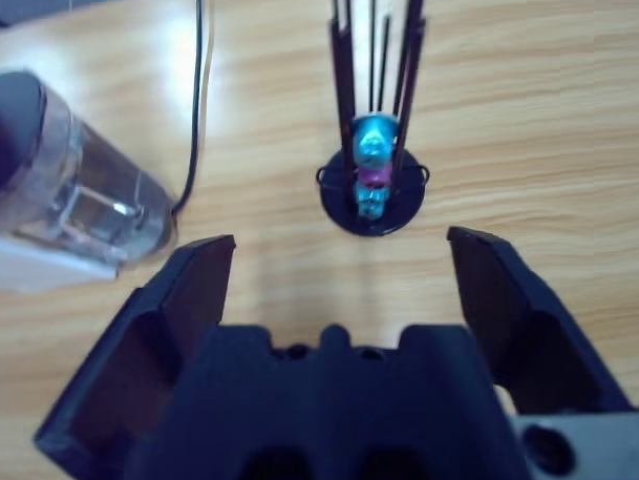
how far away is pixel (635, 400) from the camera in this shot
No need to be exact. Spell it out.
Twenty-four centimetres

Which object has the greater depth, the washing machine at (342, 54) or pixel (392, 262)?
Not in this picture

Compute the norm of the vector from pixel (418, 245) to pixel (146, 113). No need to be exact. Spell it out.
Thirty-seven centimetres

